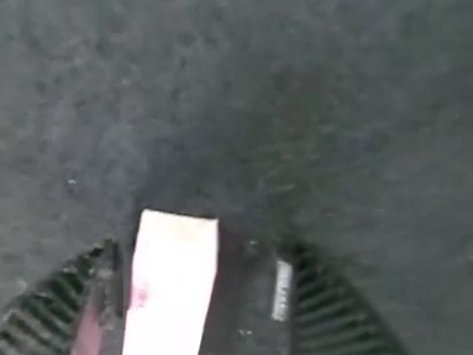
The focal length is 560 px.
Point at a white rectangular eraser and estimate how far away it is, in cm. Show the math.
Location: (174, 265)
Endpoints: (126, 322), (201, 334)
Apparent size = √((201 - 126)² + (334 - 322)²) = 76 px
Actual size ≈ 1.7 cm
Distance from the camera = focal length · actual size / apparent size = 560 · 1.7 / 76 = 12.5 cm
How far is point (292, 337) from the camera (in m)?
0.097
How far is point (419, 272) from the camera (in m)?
0.117
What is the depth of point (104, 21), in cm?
9.6
